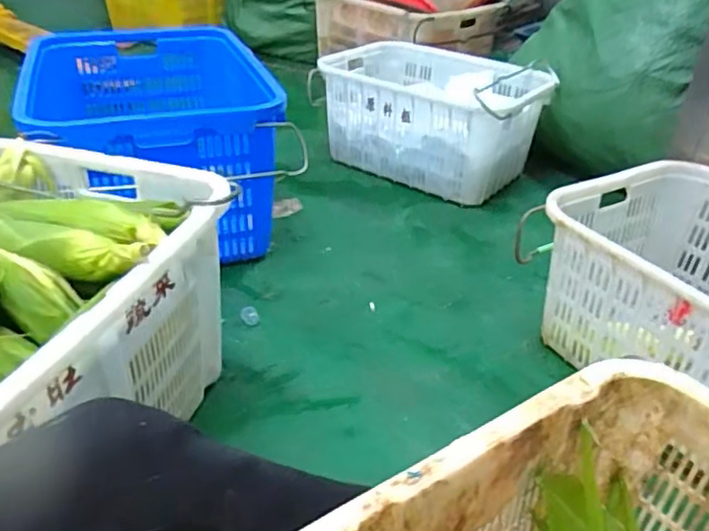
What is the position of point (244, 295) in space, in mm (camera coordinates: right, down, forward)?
(-230, 63, 1285)

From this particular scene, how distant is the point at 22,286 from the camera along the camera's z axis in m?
0.741

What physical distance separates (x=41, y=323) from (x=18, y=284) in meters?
0.056

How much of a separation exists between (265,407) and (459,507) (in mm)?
588

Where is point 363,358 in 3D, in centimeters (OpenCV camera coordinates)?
(1.6, 17.3, 114.7)

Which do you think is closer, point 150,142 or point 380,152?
point 150,142

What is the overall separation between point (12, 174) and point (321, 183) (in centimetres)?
96.6

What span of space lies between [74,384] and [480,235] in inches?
43.31

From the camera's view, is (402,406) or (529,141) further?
(529,141)

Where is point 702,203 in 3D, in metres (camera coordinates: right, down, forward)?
(0.664, -0.119, 1.176)

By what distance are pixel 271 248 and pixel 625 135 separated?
0.961 meters

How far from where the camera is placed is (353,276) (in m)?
1.391

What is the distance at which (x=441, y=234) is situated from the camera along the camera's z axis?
154.3 centimetres

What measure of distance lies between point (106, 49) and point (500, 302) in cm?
123.5

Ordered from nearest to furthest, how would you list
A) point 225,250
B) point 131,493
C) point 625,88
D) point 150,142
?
1. point 131,493
2. point 150,142
3. point 225,250
4. point 625,88

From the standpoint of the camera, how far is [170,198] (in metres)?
0.962

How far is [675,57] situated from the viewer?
150.4 cm

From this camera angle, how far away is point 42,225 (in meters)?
0.809

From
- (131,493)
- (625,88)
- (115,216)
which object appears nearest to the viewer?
(131,493)

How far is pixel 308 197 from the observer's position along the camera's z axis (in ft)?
5.722

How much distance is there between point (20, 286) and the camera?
0.741m

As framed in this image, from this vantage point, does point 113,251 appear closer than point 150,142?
Yes

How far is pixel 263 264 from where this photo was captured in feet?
4.629
